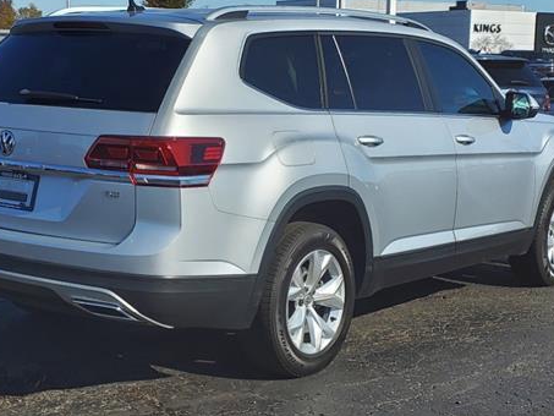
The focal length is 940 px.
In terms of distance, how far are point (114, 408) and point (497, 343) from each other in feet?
7.93

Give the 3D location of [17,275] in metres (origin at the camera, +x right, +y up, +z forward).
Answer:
(-1.21, -0.32, 4.36)

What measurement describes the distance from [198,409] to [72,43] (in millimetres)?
1917

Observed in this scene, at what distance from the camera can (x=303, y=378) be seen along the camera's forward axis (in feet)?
16.2

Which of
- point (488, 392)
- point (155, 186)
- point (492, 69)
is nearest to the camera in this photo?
point (155, 186)

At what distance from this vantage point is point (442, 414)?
4494mm

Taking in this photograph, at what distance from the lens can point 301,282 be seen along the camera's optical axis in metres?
4.80

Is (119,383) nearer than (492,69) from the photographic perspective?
Yes

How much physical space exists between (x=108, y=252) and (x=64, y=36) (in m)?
1.30

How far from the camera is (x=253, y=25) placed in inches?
188

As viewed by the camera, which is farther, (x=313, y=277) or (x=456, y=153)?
(x=456, y=153)

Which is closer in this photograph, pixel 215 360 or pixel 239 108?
pixel 239 108

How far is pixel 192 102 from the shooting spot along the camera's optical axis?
426 cm

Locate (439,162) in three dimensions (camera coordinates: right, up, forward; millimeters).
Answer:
(965, 273, 5642)

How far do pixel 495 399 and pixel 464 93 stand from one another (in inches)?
87.4

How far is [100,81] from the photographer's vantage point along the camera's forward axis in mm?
4443

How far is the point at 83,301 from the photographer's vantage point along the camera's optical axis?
421cm

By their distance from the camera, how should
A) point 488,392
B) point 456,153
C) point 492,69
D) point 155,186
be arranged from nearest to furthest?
point 155,186 → point 488,392 → point 456,153 → point 492,69

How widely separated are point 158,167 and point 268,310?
3.15 ft

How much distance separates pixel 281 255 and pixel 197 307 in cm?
55

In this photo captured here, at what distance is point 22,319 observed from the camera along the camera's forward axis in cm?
592

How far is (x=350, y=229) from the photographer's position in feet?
17.0

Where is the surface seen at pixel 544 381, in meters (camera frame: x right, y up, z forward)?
(1.40, -0.91, 5.00)
